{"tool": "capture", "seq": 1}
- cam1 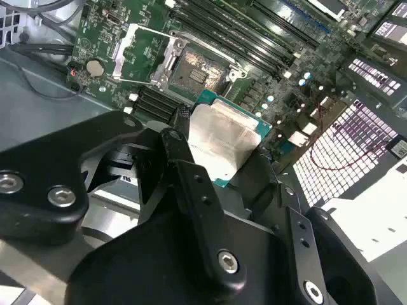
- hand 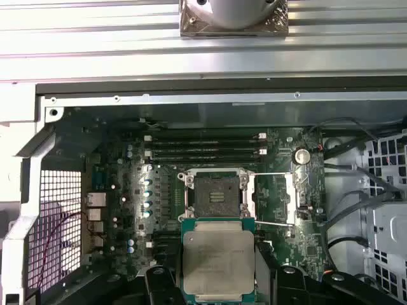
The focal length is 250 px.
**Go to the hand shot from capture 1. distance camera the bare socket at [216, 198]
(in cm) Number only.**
32.9

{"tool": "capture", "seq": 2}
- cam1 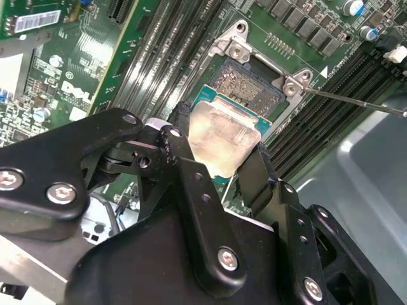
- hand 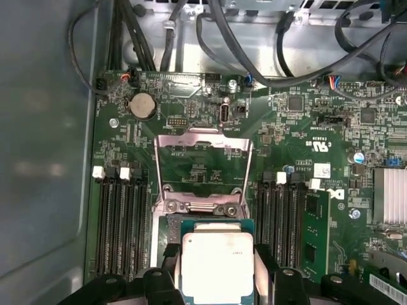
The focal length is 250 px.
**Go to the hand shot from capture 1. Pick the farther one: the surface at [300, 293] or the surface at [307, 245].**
surface at [307, 245]

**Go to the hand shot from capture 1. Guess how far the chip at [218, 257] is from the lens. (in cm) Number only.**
15.0

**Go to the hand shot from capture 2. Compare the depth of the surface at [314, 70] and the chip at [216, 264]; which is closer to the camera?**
chip at [216, 264]

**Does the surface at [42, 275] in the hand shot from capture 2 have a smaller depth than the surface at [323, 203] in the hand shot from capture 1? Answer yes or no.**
Yes.

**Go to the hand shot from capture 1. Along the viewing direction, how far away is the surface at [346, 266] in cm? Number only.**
33.6

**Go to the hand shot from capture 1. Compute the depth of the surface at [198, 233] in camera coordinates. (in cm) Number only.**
15.0

